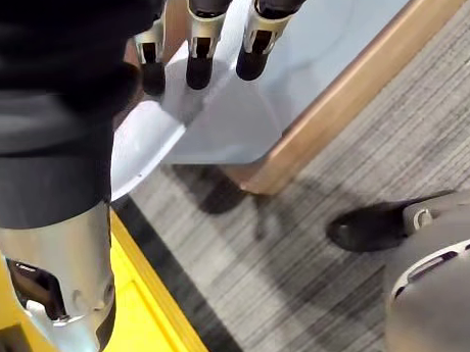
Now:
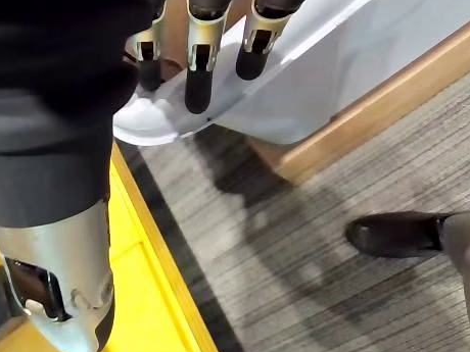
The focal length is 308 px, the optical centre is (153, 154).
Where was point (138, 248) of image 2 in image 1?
[131, 286]
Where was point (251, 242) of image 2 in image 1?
[244, 258]
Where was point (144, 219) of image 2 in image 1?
[134, 256]
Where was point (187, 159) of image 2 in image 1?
[169, 187]
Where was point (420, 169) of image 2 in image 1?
[382, 162]
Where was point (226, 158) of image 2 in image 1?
[205, 180]
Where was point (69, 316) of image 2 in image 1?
on the gripper
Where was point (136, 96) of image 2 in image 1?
hidden
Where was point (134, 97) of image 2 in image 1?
hidden
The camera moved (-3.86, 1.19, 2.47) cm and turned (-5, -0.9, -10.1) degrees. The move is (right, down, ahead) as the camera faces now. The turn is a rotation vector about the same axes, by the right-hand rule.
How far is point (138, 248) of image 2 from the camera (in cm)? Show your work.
Match in image 1: (131, 286)
Lens distortion: small
With the camera's turn undone = (131, 286) rotated by (5, 0.9, 10.1) degrees = (117, 250)
Parallax in x = 117 - 138 = -21 px
Pixels from centre = 117 - 153 = -36 px
Depth = (focal length * move right - pixels from centre * move ahead) / parallax = (308 * (-3.86) - (-36) * 2.47) / (-21) = (-1188.88 - (-88.92)) / (-21) = -1099.96 / (-21) = 52.4 cm
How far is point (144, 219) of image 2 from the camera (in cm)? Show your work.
Match in image 1: (134, 256)
Lens distortion: small
With the camera's turn undone = (134, 256) rotated by (5, 0.9, 10.1) degrees = (124, 223)
Parallax in x = 124 - 144 = -20 px
Pixels from centre = 124 - 153 = -29 px
Depth = (focal length * move right - pixels from centre * move ahead) / parallax = (308 * (-3.86) - (-29) * 2.47) / (-20) = (-1188.88 - (-71.63)) / (-20) = -1117.25 / (-20) = 55.9 cm
